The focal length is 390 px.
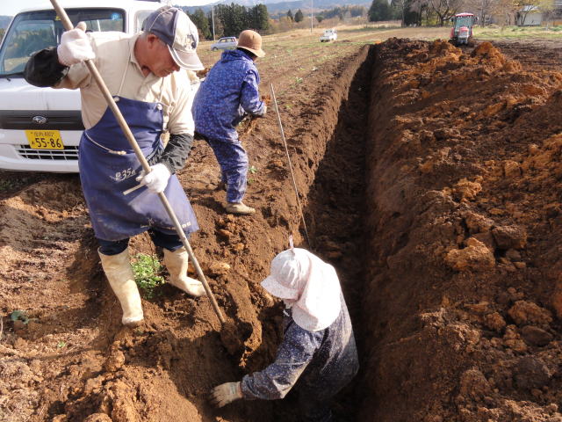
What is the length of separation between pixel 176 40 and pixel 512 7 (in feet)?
193

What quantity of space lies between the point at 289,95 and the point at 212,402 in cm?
895

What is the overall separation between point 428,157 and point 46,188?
5140 mm

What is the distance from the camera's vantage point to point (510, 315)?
2699 millimetres

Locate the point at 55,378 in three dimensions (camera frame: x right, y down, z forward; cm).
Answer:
(-149, 111, 255)

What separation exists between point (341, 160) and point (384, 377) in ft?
18.2

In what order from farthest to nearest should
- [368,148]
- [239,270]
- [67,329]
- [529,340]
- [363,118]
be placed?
[363,118]
[368,148]
[239,270]
[67,329]
[529,340]

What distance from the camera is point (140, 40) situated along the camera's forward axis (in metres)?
2.42

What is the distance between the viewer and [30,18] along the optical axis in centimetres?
570

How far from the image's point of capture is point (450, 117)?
637 centimetres

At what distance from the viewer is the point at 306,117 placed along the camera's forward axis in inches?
332

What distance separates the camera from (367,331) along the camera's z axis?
3.90 m

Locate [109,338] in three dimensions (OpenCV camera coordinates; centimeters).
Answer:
(-132, 97, 296)

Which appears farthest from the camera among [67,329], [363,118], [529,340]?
[363,118]

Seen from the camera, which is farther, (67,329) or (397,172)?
(397,172)

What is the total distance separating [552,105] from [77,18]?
6.48 m

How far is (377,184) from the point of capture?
5.96 m

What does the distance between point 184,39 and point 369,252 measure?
11.8 ft

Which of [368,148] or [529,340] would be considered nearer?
[529,340]

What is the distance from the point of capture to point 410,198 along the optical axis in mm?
4691

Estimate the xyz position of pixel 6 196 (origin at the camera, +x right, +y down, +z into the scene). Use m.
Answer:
(-3.74, -0.20, 5.27)

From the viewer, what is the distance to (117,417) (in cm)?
227

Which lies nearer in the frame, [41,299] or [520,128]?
[41,299]
